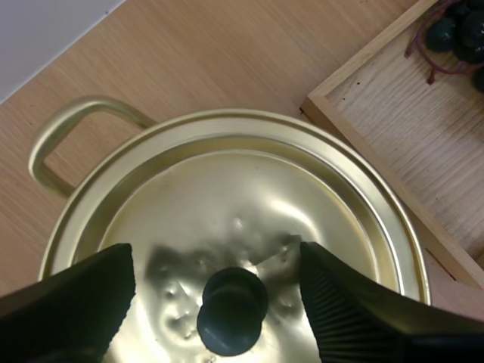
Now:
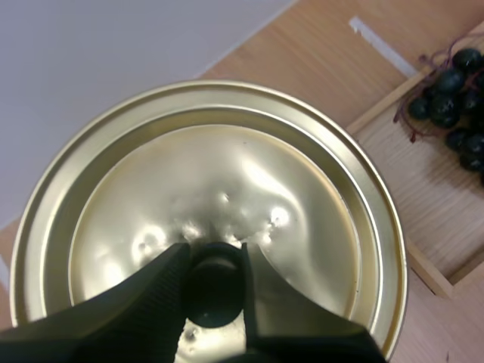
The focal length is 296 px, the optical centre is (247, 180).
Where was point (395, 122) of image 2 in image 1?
[407, 56]
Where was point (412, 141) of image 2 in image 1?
[429, 82]
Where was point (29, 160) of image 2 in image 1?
out of view
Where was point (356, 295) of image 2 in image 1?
hidden
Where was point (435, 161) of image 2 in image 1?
[459, 108]
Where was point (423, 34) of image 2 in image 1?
out of view
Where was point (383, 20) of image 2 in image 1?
out of view
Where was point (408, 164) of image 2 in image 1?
[425, 113]
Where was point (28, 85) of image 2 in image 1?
out of view
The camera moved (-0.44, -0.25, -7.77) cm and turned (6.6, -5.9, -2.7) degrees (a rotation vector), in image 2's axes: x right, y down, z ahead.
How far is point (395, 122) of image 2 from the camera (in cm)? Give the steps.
Match in image 1: (407, 56)
Lens distortion: small
With the camera's turn undone = (407, 56) rotated by (-6.6, 5.9, 2.7) degrees = (446, 96)
Disparity in x = 446 - 395 = 51 px
Pixels from centre = 446 - 247 = 199 px
Depth = (focal length * move right - pixels from centre * move ahead) / disparity = (296 * (-0.44) - 199 * (-7.77)) / 51 = (-130.24 - (-1546.23)) / 51 = 1415.99 / 51 = 27.8 cm
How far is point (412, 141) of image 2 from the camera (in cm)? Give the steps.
Match in image 1: (429, 82)
Lens distortion: small
With the camera's turn undone = (429, 82) rotated by (-6.6, 5.9, 2.7) degrees = (471, 123)
Disparity in x = 471 - 412 = 59 px
Pixels from centre = 471 - 247 = 224 px
Depth = (focal length * move right - pixels from centre * move ahead) / disparity = (296 * (-0.44) - 224 * (-7.77)) / 59 = (-130.24 - (-1740.48)) / 59 = 1610.24 / 59 = 27.3 cm
